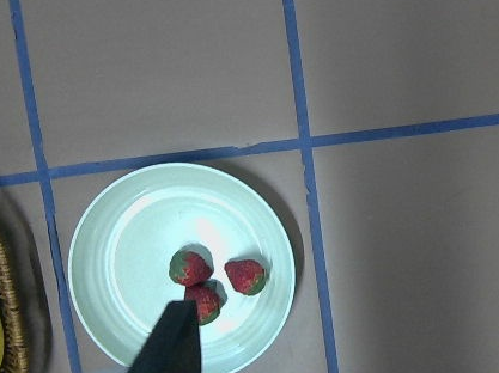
What lateral offset do the fingertips have to make up to be aligned with the plate located at (165, 207)? Report lengths in metres. Reply in plain English.
Laterally, the plate located at (165, 207) lies away from the gripper tips by 0.160 m left.
Sideways adjustment for the strawberry located at (248, 277)? Report lengths in metres. Reply in plain English.
To line the gripper up with the strawberry located at (248, 277), it needs to move 0.084 m left.
What's the camera's distance to the strawberry located at (248, 277)? Report lengths in metres. Reply in plain English.
The strawberry located at (248, 277) sits 0.475 m from the camera.
How far ahead of the fingertips is the plate located at (165, 207), measured along the gripper's pointing direction? Report lengths in metres. Reply in plain English.
Measured along the approach axis, the fingertips are short of the plate located at (165, 207) by 0.328 m.
